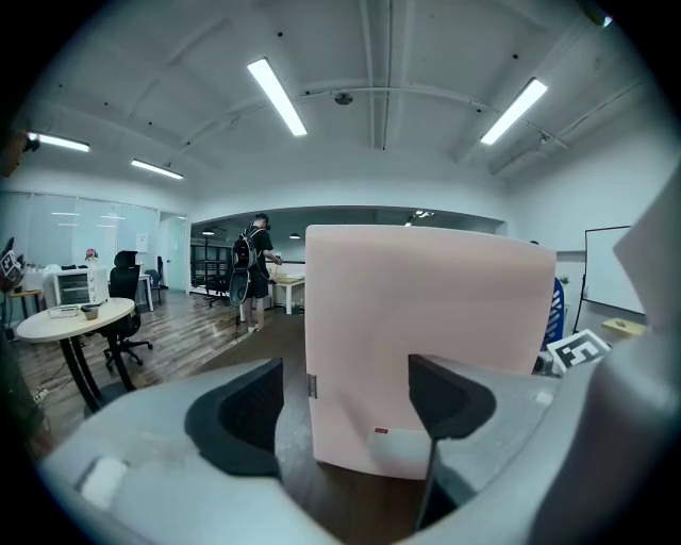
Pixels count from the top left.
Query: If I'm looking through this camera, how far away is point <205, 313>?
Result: 243.8 cm
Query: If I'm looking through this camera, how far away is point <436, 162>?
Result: 246.3 cm
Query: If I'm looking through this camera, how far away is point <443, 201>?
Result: 252.9 cm
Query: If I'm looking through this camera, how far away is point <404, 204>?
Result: 265.9 cm
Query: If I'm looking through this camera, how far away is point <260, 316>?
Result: 207.6 cm
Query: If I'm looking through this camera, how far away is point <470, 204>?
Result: 242.9 cm
